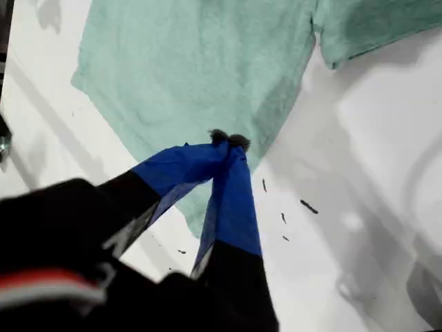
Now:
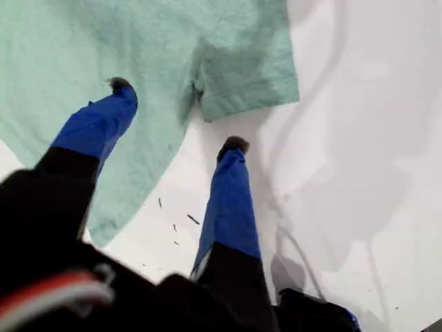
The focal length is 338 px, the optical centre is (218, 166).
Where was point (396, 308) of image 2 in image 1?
out of view
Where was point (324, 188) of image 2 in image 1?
out of view
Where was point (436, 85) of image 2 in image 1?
out of view
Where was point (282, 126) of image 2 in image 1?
out of view
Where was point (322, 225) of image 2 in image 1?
out of view
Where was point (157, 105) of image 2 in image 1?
[262, 61]
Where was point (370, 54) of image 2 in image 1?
out of view
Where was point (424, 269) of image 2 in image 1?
out of view
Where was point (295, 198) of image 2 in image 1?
out of view
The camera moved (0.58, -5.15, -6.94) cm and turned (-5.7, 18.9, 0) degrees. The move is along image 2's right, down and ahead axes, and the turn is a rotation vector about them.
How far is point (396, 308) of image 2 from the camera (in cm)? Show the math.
Same point in image 1: out of view, so can't triangulate
Depth by eye ≈ 32.0 cm
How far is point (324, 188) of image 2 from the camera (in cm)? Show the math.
Same point in image 1: out of view, so can't triangulate
Depth by eye ≈ 30.7 cm
